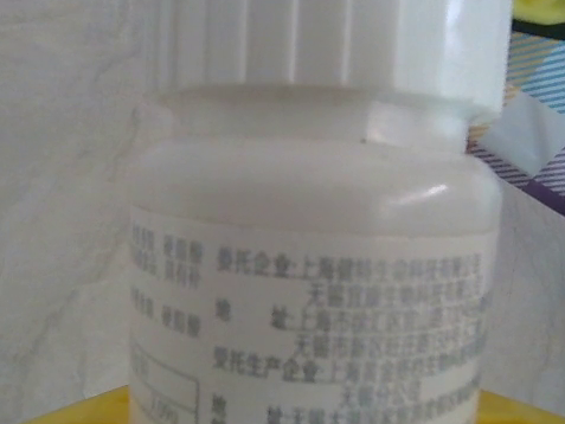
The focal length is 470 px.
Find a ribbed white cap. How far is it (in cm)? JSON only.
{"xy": [390, 17], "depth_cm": 4.8}
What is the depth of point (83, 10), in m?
0.49
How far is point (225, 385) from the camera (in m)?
0.05
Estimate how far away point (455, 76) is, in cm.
5.2
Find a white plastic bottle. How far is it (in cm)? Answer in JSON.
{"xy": [315, 214], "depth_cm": 4.7}
